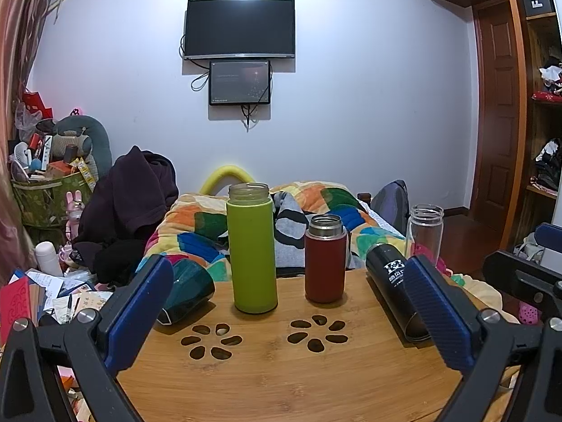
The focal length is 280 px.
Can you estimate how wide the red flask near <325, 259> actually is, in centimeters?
Approximately 5.9 cm
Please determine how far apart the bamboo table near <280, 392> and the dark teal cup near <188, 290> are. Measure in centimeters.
Approximately 18.5 cm
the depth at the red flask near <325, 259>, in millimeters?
Approximately 373 mm
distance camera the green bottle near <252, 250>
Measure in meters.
Approximately 0.351 m
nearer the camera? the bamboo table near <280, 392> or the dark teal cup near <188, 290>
The bamboo table
